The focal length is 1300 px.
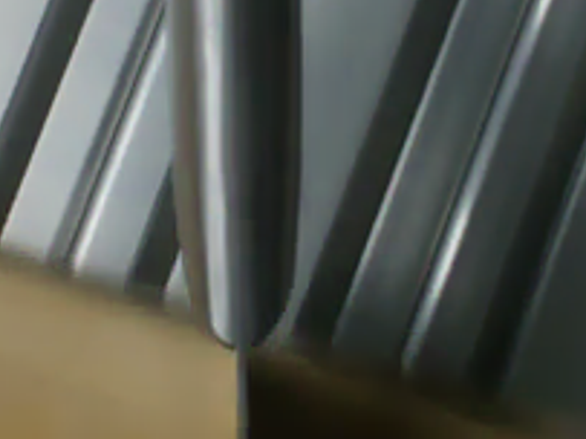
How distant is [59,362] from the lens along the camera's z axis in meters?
0.28

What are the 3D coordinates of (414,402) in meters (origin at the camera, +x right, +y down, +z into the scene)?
(0.026, 0.040, 0.288)

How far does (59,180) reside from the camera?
297 millimetres

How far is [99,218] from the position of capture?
0.30 metres

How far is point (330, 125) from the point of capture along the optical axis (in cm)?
29.7

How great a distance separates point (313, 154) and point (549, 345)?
0.225ft

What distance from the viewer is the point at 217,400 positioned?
0.28m

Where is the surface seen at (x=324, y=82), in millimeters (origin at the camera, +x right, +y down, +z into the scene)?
(7, -31, 297)

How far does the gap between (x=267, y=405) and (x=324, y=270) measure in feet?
0.11

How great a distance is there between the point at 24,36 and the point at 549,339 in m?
0.14

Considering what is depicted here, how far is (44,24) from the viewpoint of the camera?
0.30m

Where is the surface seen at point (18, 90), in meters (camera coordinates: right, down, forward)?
(-0.063, -0.029, 0.296)

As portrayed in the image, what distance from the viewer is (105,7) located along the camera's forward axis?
0.30 m

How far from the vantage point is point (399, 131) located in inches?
11.70

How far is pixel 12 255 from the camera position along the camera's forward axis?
0.29 metres
